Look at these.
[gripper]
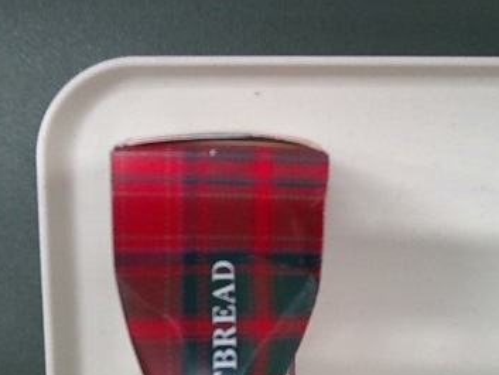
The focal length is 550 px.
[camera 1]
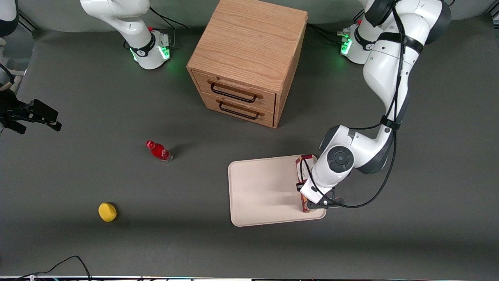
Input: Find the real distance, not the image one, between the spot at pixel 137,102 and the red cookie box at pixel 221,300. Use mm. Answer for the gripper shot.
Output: about 117 mm
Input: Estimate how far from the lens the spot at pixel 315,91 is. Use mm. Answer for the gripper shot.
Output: about 207 mm
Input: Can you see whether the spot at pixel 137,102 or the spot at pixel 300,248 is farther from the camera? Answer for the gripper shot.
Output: the spot at pixel 137,102
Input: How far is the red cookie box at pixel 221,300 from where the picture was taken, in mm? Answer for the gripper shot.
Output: about 105 mm
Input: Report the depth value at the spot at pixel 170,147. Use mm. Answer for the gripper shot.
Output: about 109 mm
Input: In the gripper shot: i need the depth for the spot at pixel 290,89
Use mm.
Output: about 206 mm
